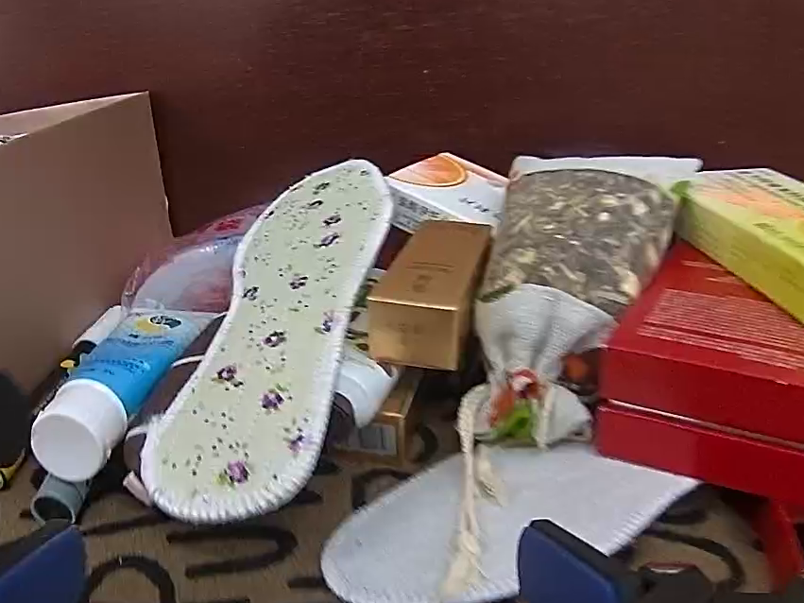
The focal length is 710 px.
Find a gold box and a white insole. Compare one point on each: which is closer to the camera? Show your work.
Gold box: at (424, 293), depth ~ 23.5 cm
White insole: at (486, 520), depth ~ 20.5 cm
Compare the depths: 20.5 < 23.5
Answer: white insole
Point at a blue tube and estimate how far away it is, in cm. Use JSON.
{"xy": [117, 378], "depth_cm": 25.2}
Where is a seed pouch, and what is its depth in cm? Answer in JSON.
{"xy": [561, 255], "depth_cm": 23.1}
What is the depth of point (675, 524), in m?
0.200
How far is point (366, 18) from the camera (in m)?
0.365
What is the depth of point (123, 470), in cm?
25.8
